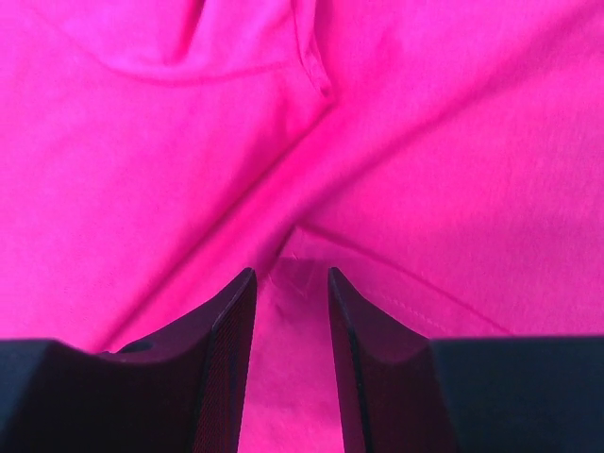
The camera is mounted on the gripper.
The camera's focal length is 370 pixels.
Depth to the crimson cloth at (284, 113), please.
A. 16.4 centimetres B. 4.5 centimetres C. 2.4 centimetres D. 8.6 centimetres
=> A
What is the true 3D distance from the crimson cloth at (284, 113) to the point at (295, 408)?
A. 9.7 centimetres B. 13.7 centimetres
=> B
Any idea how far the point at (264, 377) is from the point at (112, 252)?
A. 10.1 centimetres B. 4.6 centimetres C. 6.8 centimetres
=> A
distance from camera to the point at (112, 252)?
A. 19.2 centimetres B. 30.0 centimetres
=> A
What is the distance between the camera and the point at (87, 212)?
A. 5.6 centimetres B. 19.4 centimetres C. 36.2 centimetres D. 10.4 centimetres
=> B
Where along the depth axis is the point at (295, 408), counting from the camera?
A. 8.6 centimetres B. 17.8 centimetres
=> B
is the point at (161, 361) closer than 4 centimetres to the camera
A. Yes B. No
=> B
